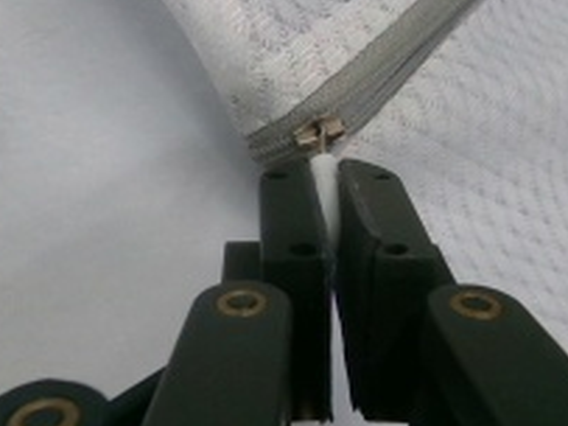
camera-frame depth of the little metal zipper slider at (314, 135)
Estimated at 12.9 centimeters.
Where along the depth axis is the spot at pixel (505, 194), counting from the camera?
About 15.8 centimeters.
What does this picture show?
A black two-fingered gripper is at a zipper on white textured fabric, over a pale surface.
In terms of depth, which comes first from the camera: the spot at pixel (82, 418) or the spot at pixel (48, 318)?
the spot at pixel (82, 418)
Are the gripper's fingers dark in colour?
Yes, they are black.
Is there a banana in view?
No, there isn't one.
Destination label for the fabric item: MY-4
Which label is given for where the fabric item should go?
MY-4
